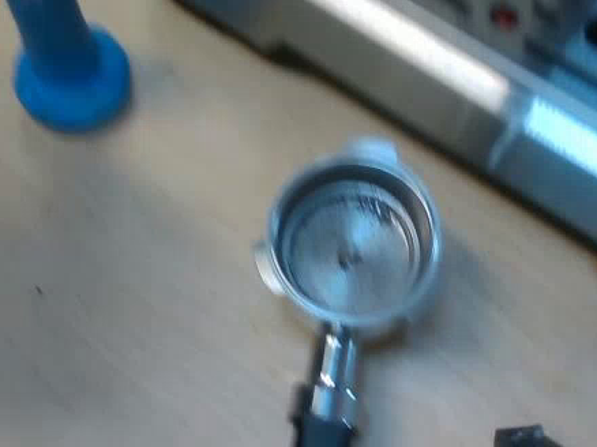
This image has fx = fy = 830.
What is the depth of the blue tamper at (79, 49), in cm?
35.1
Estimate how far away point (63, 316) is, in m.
0.345
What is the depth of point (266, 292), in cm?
34.7
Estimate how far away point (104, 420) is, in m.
0.330
